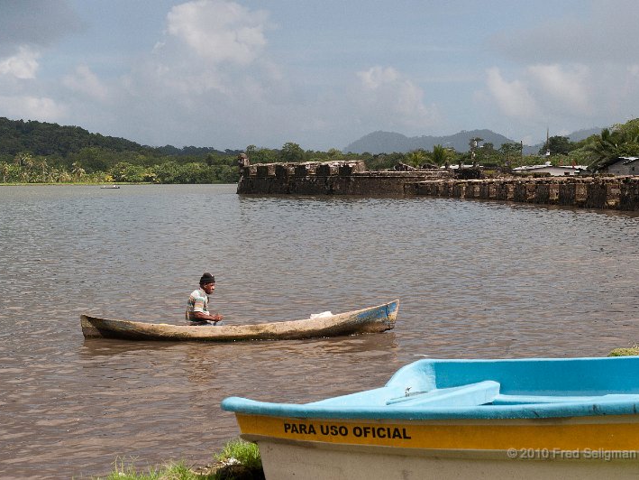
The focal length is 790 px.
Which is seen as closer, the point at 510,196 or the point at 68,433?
the point at 68,433

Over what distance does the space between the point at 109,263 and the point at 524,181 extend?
1965 inches

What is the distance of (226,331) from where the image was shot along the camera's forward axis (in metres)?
14.1

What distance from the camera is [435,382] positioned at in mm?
7791

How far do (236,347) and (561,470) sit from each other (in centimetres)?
915

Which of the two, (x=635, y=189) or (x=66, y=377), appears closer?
(x=66, y=377)

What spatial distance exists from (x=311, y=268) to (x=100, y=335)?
13.0 meters

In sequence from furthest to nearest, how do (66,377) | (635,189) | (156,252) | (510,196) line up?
(510,196), (635,189), (156,252), (66,377)

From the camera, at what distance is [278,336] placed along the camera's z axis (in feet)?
47.4

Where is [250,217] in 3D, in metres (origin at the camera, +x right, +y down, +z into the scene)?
(-5.36, -1.70, 60.96)

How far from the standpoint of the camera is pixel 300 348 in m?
14.0

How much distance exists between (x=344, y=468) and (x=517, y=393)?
93.3 inches

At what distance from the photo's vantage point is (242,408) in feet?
19.7

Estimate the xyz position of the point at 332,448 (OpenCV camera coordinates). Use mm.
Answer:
(94, 1548, 5860)

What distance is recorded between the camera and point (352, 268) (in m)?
27.1

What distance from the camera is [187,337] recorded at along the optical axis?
14144 mm

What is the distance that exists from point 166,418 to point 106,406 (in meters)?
1.09

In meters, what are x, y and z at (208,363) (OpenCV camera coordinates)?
(-1.85, 2.05, 13.16)

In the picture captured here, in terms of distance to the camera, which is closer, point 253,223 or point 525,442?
point 525,442

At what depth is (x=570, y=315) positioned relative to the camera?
17.4 metres

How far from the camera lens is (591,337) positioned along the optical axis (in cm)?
1497

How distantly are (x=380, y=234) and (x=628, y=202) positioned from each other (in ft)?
69.7

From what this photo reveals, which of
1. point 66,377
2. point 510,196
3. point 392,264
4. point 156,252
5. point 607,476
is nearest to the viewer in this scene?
point 607,476
